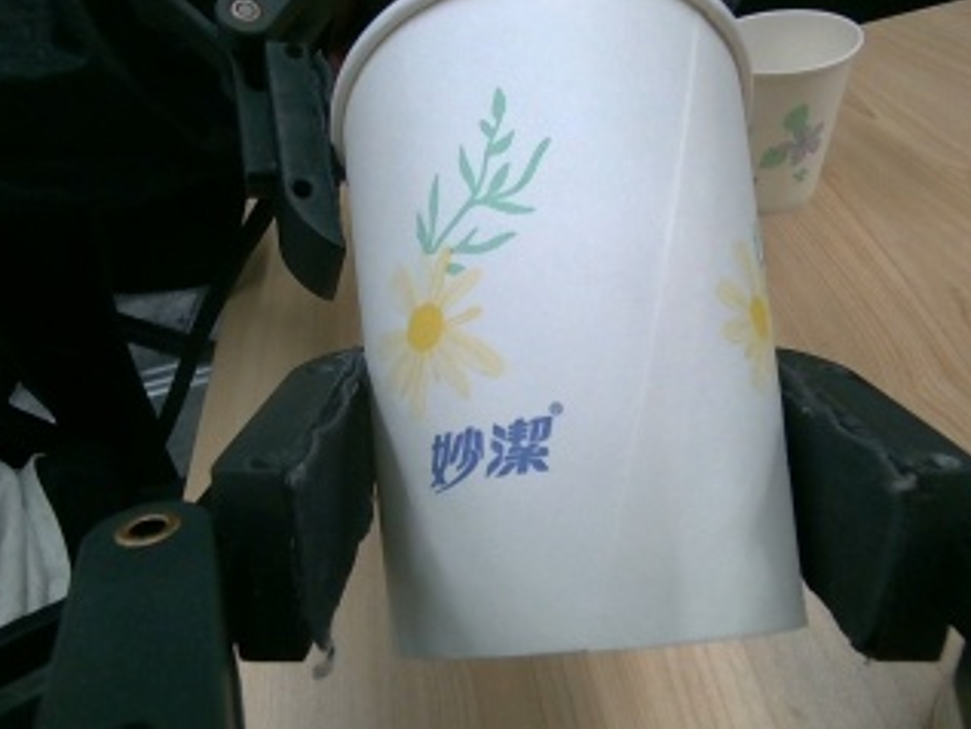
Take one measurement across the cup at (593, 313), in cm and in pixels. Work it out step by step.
True size ≈ 5.1 cm
Edge pixels: (364, 337), (767, 296)
Size in the image = √((767 − 364)² + (337 − 296)²) = 405 px
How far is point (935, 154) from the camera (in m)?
0.364
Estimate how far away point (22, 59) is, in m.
0.249
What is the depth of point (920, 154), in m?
0.366
